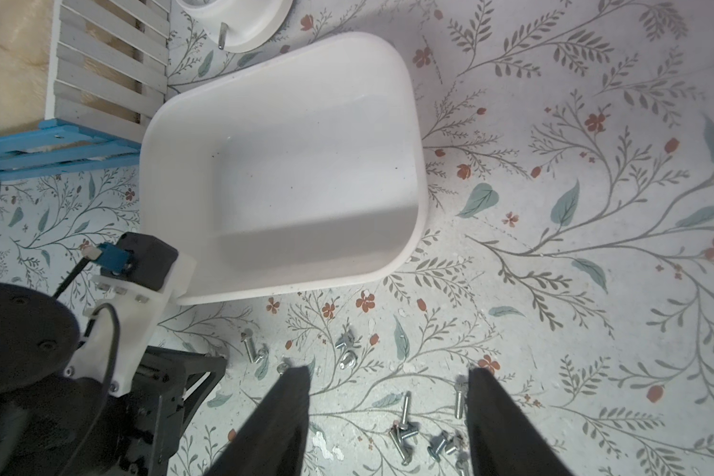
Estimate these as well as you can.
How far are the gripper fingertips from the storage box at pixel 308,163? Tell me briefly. Measured from the fingertips, the storage box at pixel 308,163 is 234 millimetres away.
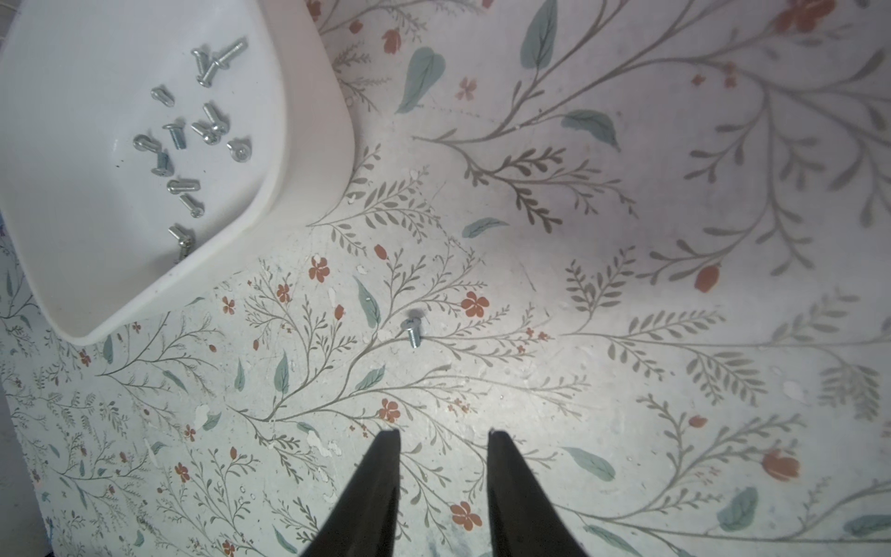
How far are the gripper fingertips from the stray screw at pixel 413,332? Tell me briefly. Measured from the fingertips, the stray screw at pixel 413,332 is 88 millimetres away.
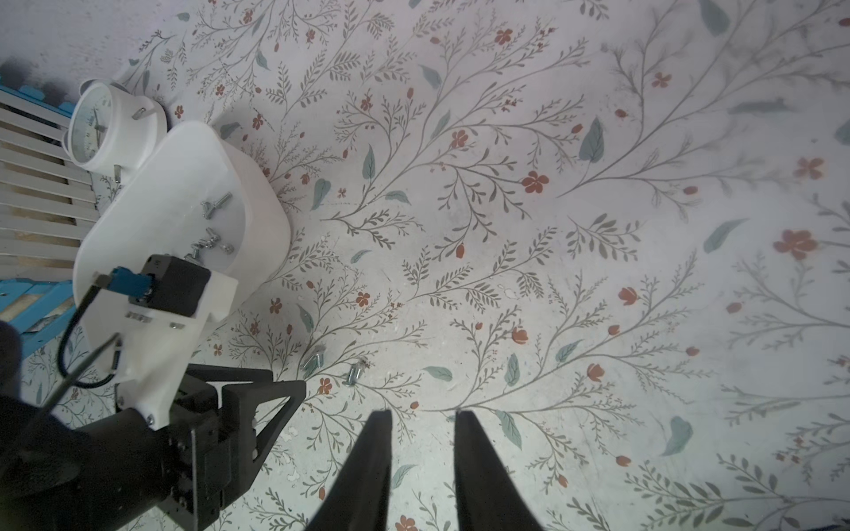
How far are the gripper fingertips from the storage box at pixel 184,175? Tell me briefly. Measured from the fingertips, the storage box at pixel 184,175 is 379 millimetres away.
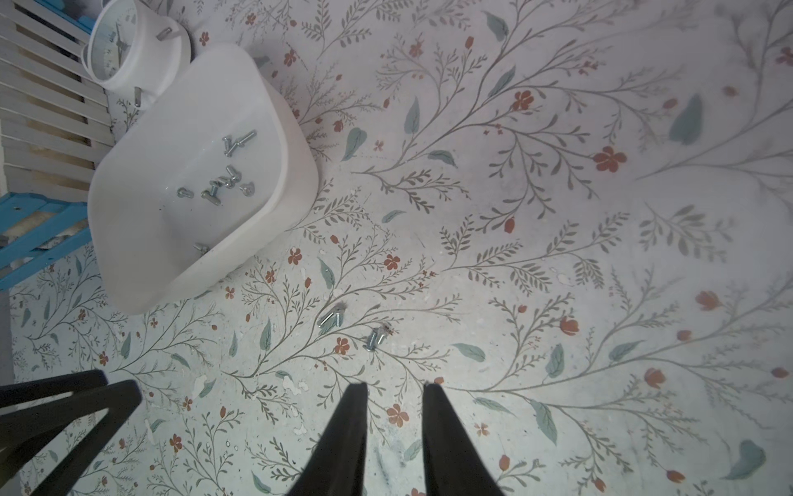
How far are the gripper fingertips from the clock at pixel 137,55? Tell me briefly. Measured from the fingertips, the clock at pixel 137,55 is 429 millimetres away.
